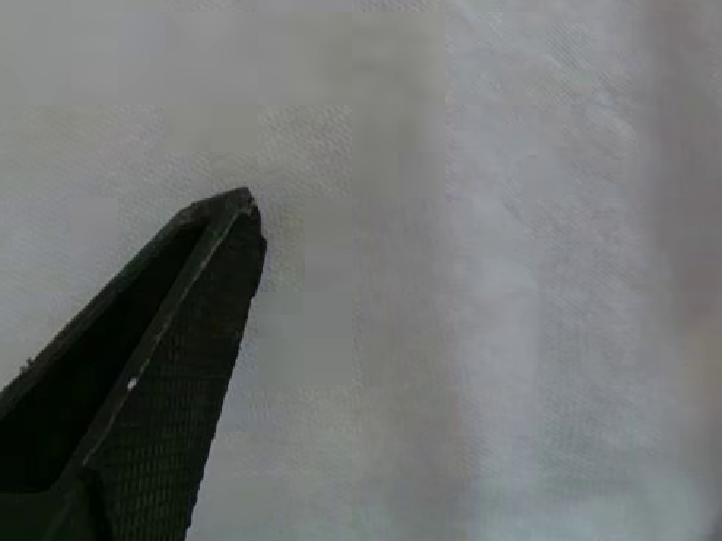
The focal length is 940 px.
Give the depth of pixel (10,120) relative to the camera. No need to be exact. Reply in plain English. About 12 centimeters from the camera.
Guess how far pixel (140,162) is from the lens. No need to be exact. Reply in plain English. Its depth is about 12 centimeters.
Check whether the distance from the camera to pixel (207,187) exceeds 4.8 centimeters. Yes.
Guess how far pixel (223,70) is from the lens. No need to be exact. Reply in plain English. Roughly 12 centimeters.
